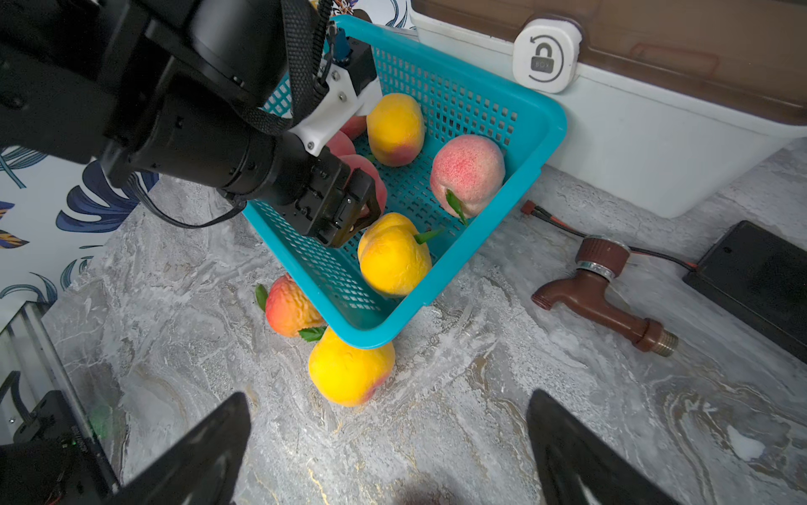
- Taking the brown tap at (603,255) as the reference point, is the leaf at (452,198) to the right or to the left in the picture?
A. left
B. right
- A.
- Measured against the teal basket at (469,100), does the brown tap at (603,255) sit left or right in the frame?
A. right
B. left
- A.
- Taking the pink peach at (469,162) as the fixed target, in which direction, right or left, must the brown tap at (603,255) travel within the frame?
A. left
B. right
- A.
- In image coordinates, must the brown tap at (603,255) move up or down to reach the pink peach at (469,162)?
A. down
B. up
- B.
- Vertically in the frame, which direction is the teal basket at (469,100) from the leaf at (452,198): down or up?
A. down
B. up
- B.
